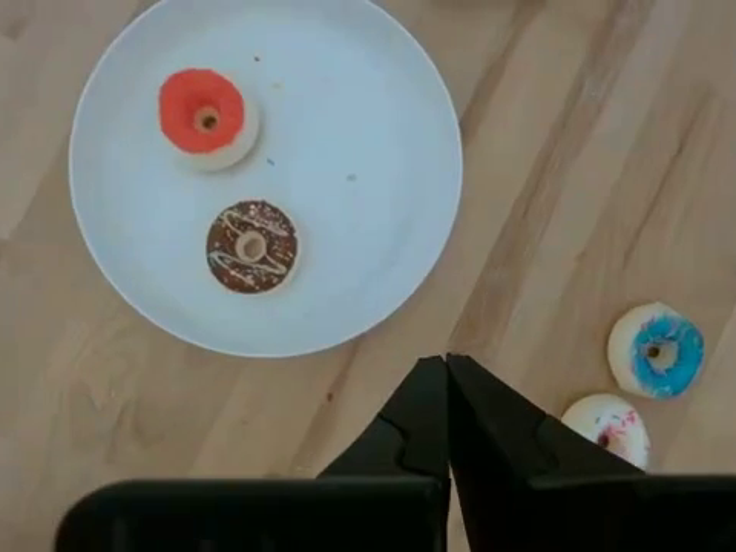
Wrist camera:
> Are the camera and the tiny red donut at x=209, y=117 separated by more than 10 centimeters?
yes
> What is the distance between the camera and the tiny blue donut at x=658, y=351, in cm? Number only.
26.7
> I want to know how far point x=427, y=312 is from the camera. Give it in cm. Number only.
27.8
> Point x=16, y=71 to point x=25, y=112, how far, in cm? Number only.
2.4
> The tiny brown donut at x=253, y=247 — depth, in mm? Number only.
266
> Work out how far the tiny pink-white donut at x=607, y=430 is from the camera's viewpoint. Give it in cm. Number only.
26.2
